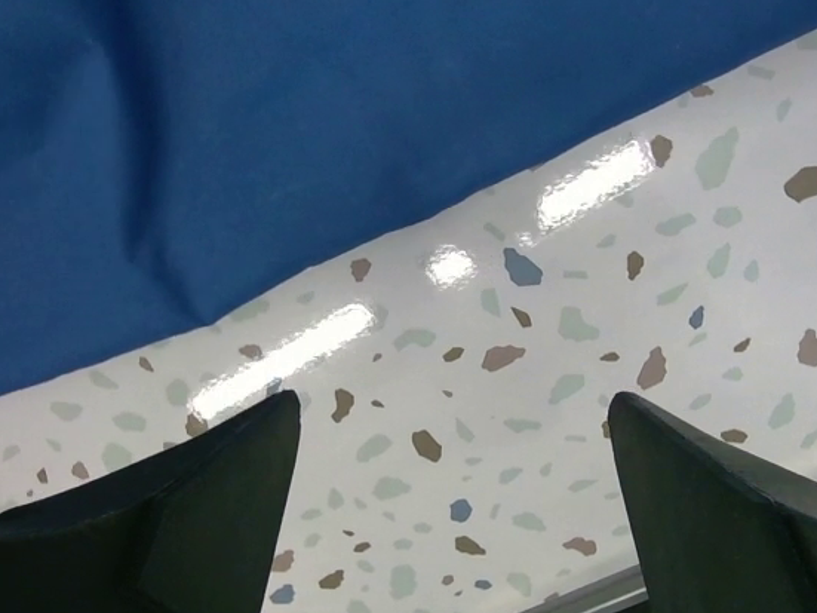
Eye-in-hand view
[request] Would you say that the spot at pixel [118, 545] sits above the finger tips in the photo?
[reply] No.
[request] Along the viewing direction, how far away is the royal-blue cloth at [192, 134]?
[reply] About 22.1 cm.
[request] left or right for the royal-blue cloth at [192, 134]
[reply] Left.
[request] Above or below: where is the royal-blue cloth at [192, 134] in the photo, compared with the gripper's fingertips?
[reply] Above.
